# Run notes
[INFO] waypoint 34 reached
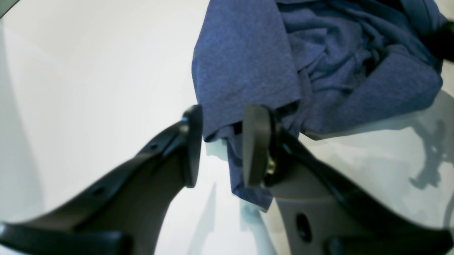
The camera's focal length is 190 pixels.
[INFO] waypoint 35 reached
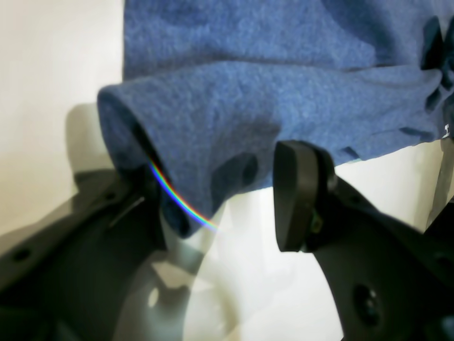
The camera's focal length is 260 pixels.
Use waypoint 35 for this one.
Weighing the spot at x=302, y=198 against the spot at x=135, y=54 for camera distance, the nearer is the spot at x=302, y=198.
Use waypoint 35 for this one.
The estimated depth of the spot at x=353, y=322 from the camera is 7.3 centimeters.
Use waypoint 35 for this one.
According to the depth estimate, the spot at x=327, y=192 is 8.2 centimeters from the camera.
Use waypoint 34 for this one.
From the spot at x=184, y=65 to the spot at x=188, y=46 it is 2.8 centimeters.
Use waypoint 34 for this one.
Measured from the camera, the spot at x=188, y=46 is 25.9 centimeters away.
